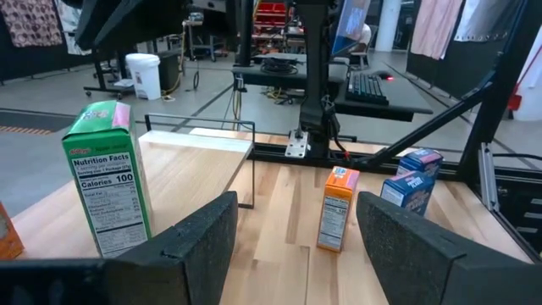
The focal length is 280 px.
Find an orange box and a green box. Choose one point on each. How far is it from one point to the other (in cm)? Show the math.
Orange box: at (341, 182), depth ≈ 41.6 cm
Green box: at (100, 144), depth ≈ 18.8 cm
Gap across the image ≈ 22.8 cm
Depth gap = 41.6 - 18.8 = 22.8 cm
Total distance = √(gap across the image² + depth gap²) = √(22.8² + 22.8²) = 32.2 cm
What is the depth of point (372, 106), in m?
1.013
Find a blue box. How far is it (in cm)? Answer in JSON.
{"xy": [407, 189], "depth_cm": 40.6}
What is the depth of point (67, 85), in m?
4.374
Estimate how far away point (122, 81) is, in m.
4.045
